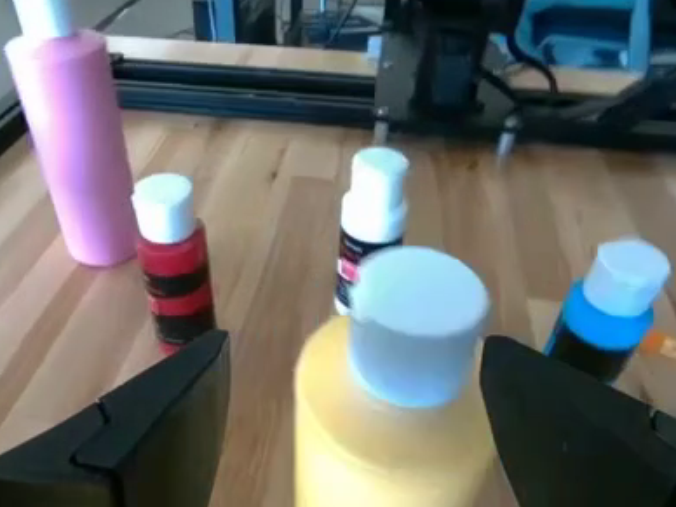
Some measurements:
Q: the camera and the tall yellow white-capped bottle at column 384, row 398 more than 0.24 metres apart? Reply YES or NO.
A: NO.
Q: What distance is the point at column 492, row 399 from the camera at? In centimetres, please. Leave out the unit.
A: 10.2
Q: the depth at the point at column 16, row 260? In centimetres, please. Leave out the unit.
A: 35.6
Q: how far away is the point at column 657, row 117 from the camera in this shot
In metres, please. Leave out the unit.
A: 0.523
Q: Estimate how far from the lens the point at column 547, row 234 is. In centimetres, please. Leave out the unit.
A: 40.7
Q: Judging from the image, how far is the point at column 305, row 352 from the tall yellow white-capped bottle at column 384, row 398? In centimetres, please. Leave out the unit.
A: 2.7
